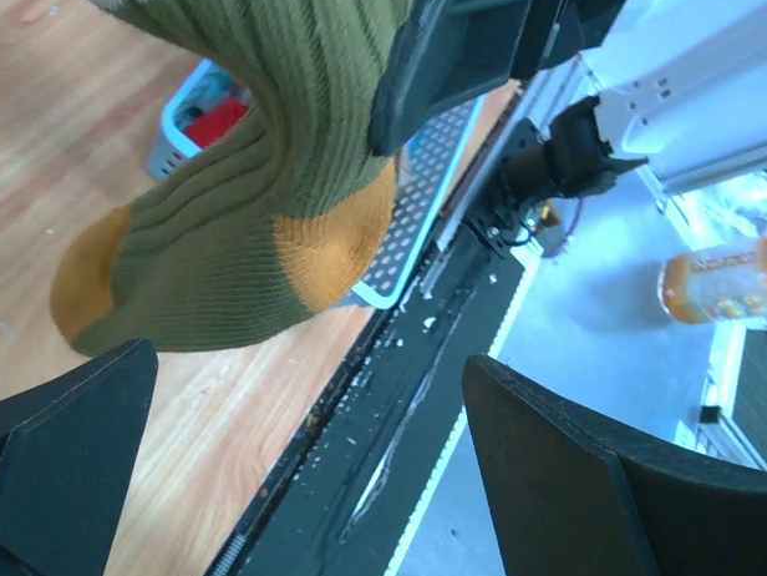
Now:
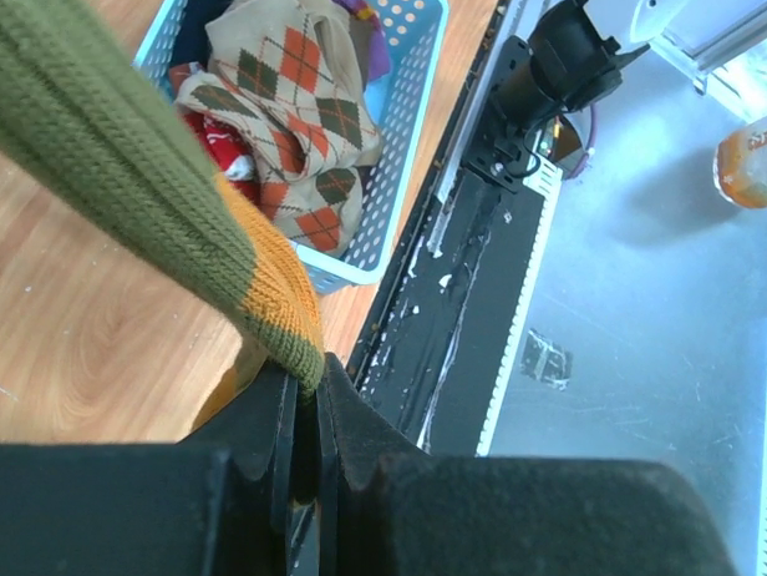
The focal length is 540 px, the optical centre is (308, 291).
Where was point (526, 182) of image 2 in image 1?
[512, 251]
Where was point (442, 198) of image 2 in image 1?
[441, 247]
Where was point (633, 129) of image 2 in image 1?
[604, 228]
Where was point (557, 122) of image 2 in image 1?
[546, 205]
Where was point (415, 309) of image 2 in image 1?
[399, 342]
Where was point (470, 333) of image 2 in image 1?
[441, 375]
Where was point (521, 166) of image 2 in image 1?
[511, 235]
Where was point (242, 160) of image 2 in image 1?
hidden
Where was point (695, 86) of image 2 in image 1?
[657, 205]
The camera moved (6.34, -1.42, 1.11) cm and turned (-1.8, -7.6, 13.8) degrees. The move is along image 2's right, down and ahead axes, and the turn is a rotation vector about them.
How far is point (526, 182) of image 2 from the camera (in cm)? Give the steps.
Match in image 1: (512, 251)
Lens distortion: small
Corrected for the turn = (512, 251) rotated by (1.8, 7.6, -13.8) degrees = (580, 171)
Shift in x = 580 − 526 = 54 px
Pixels from centre = 580 − 308 = 272 px
Depth = (focal length × move right − pixels from centre × move ahead) / shift = (540 × 6.34 − 272 × 1.11) / 54 = (3423.6 − 301.92) / 54 = 3121.68 / 54 = 57.8 cm
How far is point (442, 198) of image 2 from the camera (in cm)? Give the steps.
Match in image 1: (441, 247)
Lens distortion: small
Corrected for the turn = (441, 247) rotated by (1.8, 7.6, -13.8) degrees = (503, 187)
Shift in x = 503 − 442 = 61 px
Pixels from centre = 503 − 308 = 195 px
Depth = (focal length × move right − pixels from centre × move ahead) / shift = (540 × 6.34 − 195 × 1.11) / 61 = (3423.6 − 216.45) / 61 = 3207.15 / 61 = 52.6 cm
